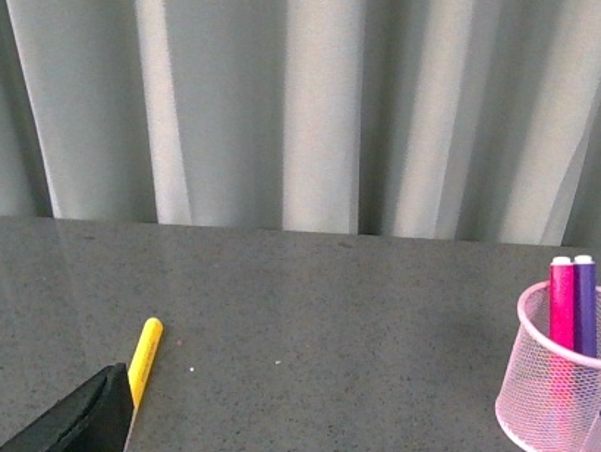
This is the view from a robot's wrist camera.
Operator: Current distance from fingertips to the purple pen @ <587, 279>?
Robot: 0.325 metres.
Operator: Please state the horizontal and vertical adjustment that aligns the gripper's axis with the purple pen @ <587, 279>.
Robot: Right 0.173 metres and down 0.127 metres.
